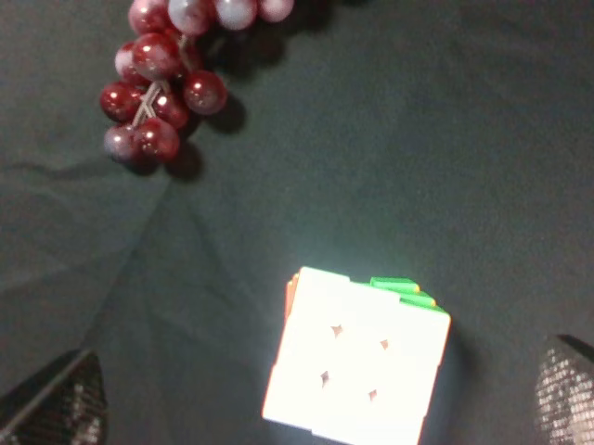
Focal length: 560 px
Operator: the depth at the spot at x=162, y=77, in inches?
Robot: About 9 in
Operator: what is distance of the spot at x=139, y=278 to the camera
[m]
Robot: About 0.26 m
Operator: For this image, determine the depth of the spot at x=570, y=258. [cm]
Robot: About 25 cm
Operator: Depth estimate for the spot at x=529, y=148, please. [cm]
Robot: About 25 cm
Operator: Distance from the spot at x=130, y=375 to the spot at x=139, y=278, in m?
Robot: About 0.04 m
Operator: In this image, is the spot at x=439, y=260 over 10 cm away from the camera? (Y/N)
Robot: Y
